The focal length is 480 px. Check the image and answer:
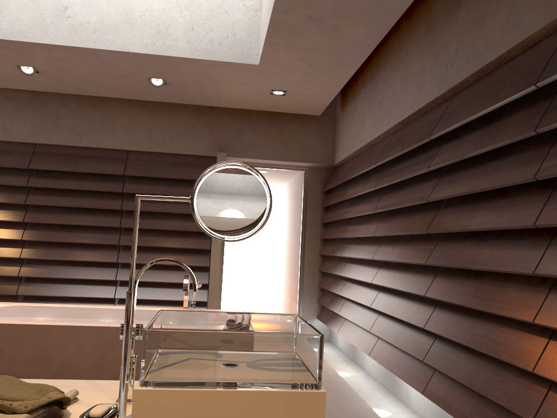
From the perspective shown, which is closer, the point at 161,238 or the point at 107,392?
the point at 107,392

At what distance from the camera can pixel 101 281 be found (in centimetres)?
521

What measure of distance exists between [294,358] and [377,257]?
2.73 meters

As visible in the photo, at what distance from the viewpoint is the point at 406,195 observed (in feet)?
11.0

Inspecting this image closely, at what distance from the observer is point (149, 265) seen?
4.00 feet

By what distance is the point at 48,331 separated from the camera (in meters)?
2.76

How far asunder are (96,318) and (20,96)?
299 cm

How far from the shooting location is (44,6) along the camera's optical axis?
149 inches

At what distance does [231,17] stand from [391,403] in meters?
3.26

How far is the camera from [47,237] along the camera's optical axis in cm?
510

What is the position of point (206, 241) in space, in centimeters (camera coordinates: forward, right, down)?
(533, -80, 36)

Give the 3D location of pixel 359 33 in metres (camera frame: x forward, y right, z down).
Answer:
(3.31, 0.55, -1.21)

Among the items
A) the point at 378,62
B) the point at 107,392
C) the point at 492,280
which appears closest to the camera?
the point at 107,392

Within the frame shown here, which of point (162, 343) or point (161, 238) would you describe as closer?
point (162, 343)

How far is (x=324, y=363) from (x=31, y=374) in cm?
244

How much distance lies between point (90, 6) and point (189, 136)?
185cm

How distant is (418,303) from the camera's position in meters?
3.08

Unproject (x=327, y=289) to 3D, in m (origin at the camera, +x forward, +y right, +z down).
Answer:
(5.25, 0.54, 0.87)

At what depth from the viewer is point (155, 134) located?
538cm

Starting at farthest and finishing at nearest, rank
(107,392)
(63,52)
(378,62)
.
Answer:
(378,62), (63,52), (107,392)

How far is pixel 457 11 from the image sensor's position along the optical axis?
112 inches

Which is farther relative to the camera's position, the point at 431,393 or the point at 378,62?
the point at 378,62

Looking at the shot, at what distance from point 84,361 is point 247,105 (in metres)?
3.20
